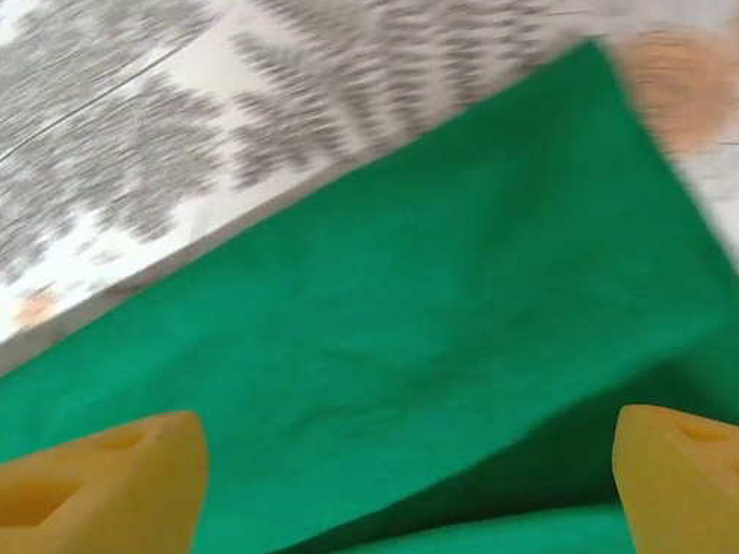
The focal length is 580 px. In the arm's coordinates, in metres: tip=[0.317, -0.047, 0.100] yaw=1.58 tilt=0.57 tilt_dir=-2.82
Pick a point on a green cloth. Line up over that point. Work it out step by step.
Green cloth: pixel (414, 350)
Going straight down, the gripper lands at: (460, 361)
Offset right in the image: about -0.014 m
Offset up in the image: about 0.003 m
Image right, in the arm's axes = (cos(yaw), sin(yaw)) = (cos(1.58), sin(1.58)) = (-0.009, 1.000)
Image up, in the arm's axes = (-sin(yaw), cos(yaw)) = (-1.000, -0.009)
Move = offset right * image right + offset up * image up = -0.014 * (-0.009, 1.000) + 0.003 * (-1.000, -0.009) = (-0.003, -0.014) m
Target = tip + move = (0.317, -0.047) + (-0.003, -0.014) = (0.314, -0.061) m
Length of the move = sqrt((-0.003)^2 + (-0.014)^2) = 0.014 m
Lined up before moving (within 0.02 m)? 0.014 < 0.02, so yes
